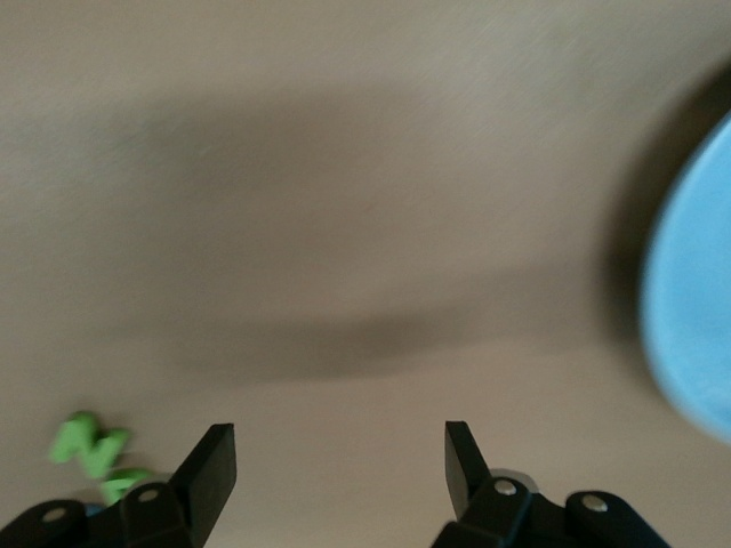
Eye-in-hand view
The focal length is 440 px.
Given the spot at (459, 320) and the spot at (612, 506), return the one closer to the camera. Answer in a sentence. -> The spot at (612, 506) is closer.
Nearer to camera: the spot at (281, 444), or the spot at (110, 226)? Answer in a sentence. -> The spot at (110, 226) is closer to the camera.
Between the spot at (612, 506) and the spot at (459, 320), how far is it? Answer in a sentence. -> I'd say 11.9 centimetres.
